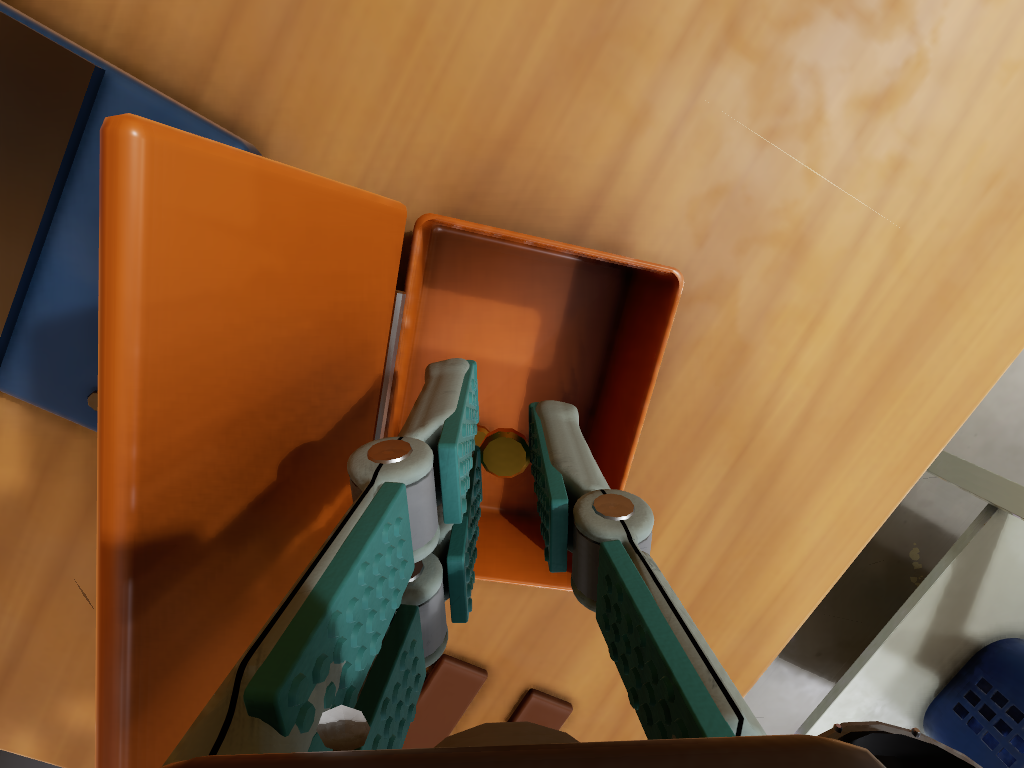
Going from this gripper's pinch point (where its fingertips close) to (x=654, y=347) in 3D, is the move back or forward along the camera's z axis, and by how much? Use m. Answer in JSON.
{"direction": "forward", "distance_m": 0.040}

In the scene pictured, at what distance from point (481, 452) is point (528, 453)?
1.3 cm

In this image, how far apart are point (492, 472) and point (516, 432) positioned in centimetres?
1.4

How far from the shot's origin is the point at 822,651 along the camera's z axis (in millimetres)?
1292

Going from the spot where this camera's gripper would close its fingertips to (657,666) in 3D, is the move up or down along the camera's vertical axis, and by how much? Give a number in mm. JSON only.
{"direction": "down", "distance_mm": 18}

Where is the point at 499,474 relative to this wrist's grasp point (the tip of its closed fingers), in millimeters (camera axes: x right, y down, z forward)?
(-2, 6, 17)

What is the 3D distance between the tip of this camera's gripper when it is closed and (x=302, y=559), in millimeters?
59

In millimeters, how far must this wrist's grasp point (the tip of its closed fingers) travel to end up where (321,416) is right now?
46

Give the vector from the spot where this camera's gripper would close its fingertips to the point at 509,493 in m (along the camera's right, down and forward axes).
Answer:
(0.001, 0.029, 0.098)

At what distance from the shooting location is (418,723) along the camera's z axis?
0.256 m

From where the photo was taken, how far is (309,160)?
18.8 cm

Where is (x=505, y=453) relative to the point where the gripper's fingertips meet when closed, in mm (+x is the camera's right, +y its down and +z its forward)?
(0, 0, 15)

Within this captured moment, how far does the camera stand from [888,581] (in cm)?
125.0

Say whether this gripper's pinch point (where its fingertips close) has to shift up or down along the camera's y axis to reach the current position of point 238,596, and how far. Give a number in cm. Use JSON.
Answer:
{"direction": "down", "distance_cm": 2.4}

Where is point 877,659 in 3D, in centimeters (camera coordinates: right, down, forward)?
(72.6, 54.7, 102.3)

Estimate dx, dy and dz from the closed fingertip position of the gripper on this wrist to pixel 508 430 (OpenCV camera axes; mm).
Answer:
(1, -7, 15)

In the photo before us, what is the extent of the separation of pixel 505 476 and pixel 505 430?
0.54 inches

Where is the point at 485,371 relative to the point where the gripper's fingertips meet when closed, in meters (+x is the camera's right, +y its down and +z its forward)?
(-0.009, -0.025, 0.082)

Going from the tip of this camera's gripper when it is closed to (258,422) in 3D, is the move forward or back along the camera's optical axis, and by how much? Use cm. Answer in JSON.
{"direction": "back", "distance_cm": 3.2}

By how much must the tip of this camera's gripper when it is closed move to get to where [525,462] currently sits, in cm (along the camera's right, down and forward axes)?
(0.6, 0.2, 1.5)
